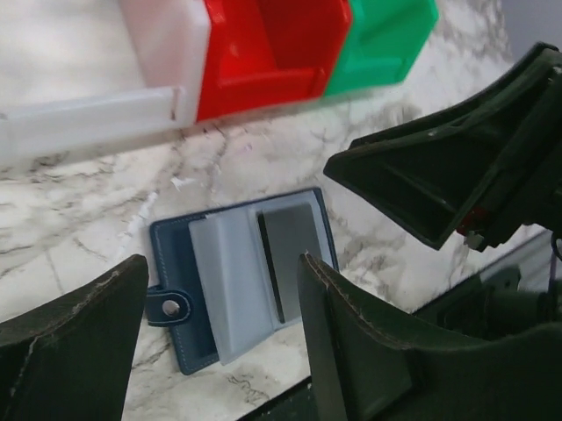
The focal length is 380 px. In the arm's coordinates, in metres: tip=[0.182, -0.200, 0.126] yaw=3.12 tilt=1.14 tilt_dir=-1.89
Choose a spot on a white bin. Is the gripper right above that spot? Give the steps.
White bin: at (40, 124)
Spot straight below the gripper: (135, 271)
Gap right in the image ≈ -0.063 m
Gap up in the image ≈ 0.069 m
Image right, in the arm's axes = (cos(yaw), sin(yaw)) = (cos(3.12), sin(3.12)) = (-1.000, 0.022)
Image up, in the arm's axes = (-sin(yaw), cos(yaw)) = (-0.022, -1.000)
Move = gap right × image right + gap up × image up = -0.063 × (-1.000, 0.022) + 0.069 × (-0.022, -1.000) = (0.061, -0.070) m
Goal = tip + move = (0.182, -0.200) + (0.061, -0.070) = (0.243, -0.270) m
Length of the move = √(0.061² + (-0.070)²) = 0.093 m
Lined up (within 0.02 m)? 0.093 ≥ 0.02, so no
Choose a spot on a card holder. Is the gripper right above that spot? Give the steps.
Card holder: at (221, 300)
Spot straight below the gripper: (135, 271)
Gap right in the image ≈ 0.051 m
Gap up in the image ≈ -0.019 m
Image right, in the arm's axes = (cos(yaw), sin(yaw)) = (cos(3.12), sin(3.12)) = (-1.000, 0.022)
Image up, in the arm's axes = (-sin(yaw), cos(yaw)) = (-0.022, -1.000)
Move = gap right × image right + gap up × image up = 0.051 × (-1.000, 0.022) + (-0.019) × (-0.022, -1.000) = (-0.051, 0.020) m
Goal = tip + move = (0.182, -0.200) + (-0.051, 0.020) = (0.131, -0.180) m
Length of the move = √((-0.051)² + 0.020²) = 0.055 m
Lined up (within 0.02 m)? 0.055 ≥ 0.02, so no
